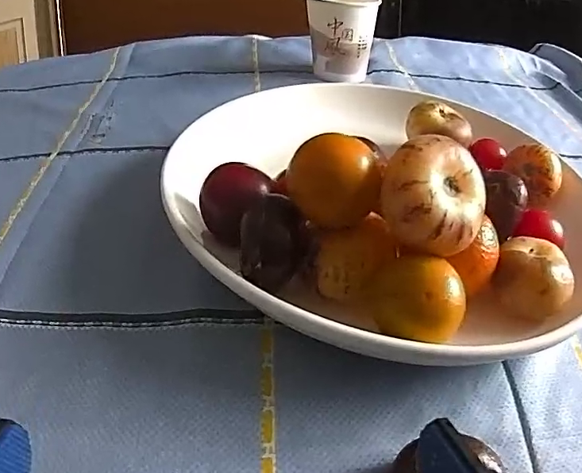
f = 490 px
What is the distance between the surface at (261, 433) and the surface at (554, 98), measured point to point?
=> 50.9cm
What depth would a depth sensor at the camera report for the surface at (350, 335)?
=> 16.6cm
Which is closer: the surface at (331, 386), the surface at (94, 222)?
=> the surface at (331, 386)
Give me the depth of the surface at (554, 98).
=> 49.2cm
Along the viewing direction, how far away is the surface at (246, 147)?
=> 30.9cm
